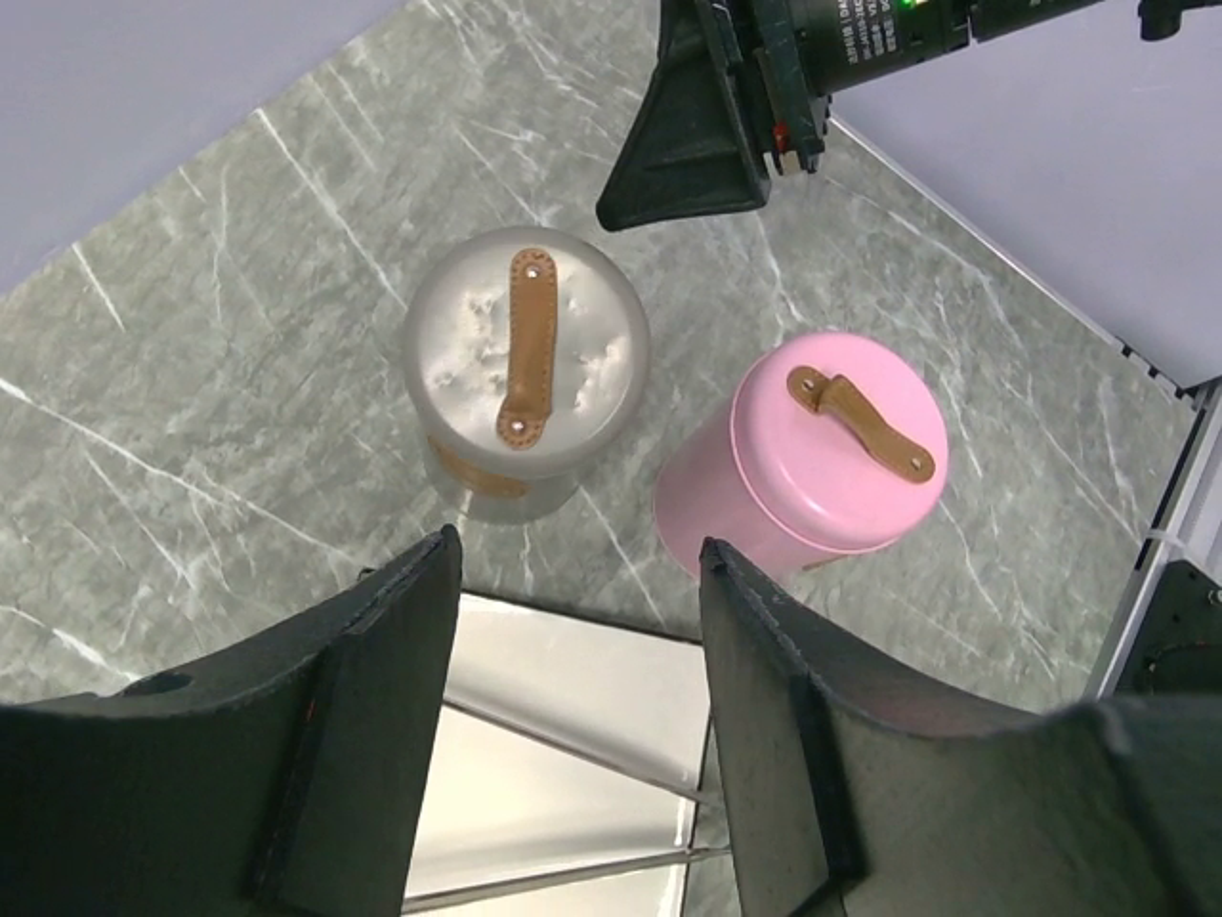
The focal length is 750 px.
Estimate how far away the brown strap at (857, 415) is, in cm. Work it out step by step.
Actual size ≈ 8.1 cm
Edge pixels: (795, 369), (932, 472)
Size in pixels = √((932 - 795)² + (472 - 369)²) = 171 px
Distance from the camera = focal length × actual size / size in pixels = 750 × 8.1 / 171 = 35.5 cm
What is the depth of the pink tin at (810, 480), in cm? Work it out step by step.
Actual size ≈ 9.5 cm
Edge pixels: (732, 402), (878, 548)
Size in pixels = √((878 - 732)² + (548 - 402)²) = 206 px
Distance from the camera = focal length × actual size / size in pixels = 750 × 9.5 / 206 = 34.6 cm
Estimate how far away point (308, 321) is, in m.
0.473
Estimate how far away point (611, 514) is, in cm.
48.1
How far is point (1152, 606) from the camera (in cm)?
54.5
